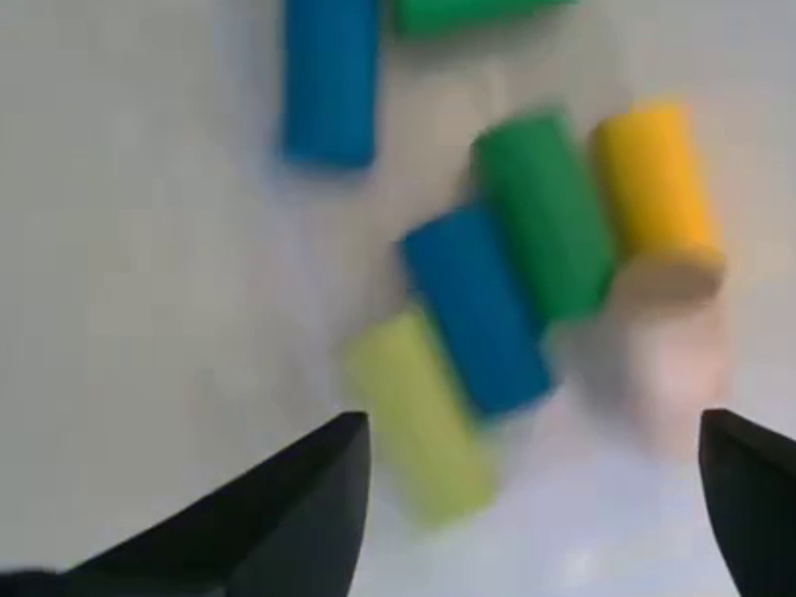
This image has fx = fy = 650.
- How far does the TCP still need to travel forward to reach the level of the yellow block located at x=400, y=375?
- 74mm.
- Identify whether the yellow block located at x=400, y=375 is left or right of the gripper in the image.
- Left.
